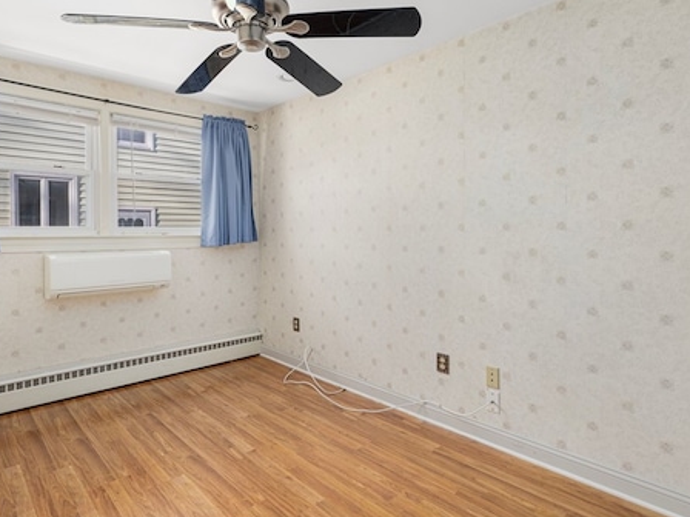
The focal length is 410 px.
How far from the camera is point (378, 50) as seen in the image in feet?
8.23

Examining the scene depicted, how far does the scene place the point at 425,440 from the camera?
94.4 inches

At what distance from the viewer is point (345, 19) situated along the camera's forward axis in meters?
1.47

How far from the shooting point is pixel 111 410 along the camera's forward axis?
2669 mm

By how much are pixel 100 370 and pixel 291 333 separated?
1.49 metres

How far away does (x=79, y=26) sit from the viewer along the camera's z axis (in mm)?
2087

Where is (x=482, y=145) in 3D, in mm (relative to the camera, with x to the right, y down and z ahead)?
(764, -638, 2305)

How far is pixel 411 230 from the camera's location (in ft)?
8.76

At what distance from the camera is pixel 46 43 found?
7.55 feet

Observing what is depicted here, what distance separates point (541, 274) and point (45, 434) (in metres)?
2.90

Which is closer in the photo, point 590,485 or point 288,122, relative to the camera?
point 590,485

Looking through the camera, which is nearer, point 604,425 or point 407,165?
point 604,425

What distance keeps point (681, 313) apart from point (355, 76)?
2.33m

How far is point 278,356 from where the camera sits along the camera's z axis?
3.73 m

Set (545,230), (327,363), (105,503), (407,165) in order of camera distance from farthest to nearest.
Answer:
(327,363) > (407,165) > (545,230) > (105,503)

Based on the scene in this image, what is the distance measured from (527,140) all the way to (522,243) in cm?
53

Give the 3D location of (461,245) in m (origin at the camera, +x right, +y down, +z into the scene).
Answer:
(0.67, -0.08, 2.43)

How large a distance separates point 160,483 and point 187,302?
171 cm

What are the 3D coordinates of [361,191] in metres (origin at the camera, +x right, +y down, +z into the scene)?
(0.11, -0.49, 2.97)

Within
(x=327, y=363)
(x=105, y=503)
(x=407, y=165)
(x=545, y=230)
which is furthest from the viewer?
(x=327, y=363)

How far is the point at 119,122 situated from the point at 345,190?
183cm

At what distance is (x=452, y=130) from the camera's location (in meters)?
2.43

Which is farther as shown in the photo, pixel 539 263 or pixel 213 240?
pixel 213 240
